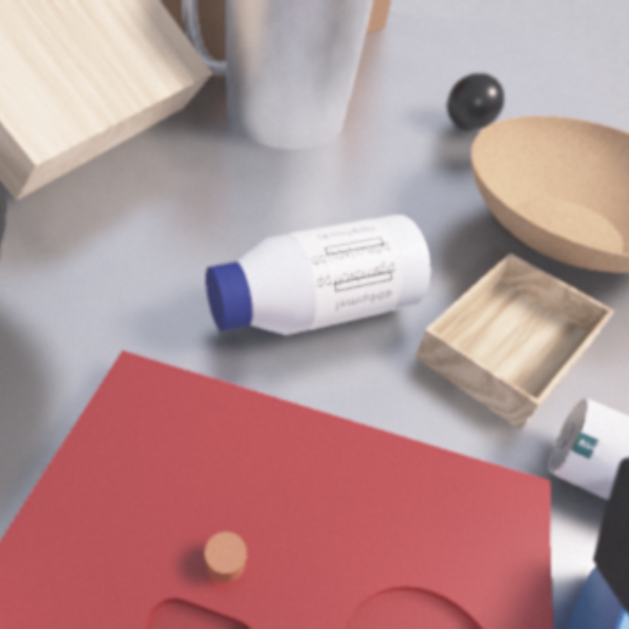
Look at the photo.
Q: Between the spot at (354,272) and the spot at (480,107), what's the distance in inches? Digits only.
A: 9
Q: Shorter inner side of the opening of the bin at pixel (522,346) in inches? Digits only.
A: 2
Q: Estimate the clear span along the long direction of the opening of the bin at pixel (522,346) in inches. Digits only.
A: 3
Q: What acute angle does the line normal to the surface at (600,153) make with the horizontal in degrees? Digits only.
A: 40
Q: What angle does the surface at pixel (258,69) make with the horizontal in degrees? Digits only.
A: 87
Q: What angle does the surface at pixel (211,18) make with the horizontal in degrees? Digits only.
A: 90
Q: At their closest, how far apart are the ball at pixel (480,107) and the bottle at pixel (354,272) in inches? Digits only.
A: 7
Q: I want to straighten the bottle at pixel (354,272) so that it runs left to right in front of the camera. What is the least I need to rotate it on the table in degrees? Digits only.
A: 24
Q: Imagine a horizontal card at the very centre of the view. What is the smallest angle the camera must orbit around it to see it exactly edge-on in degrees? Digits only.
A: 45
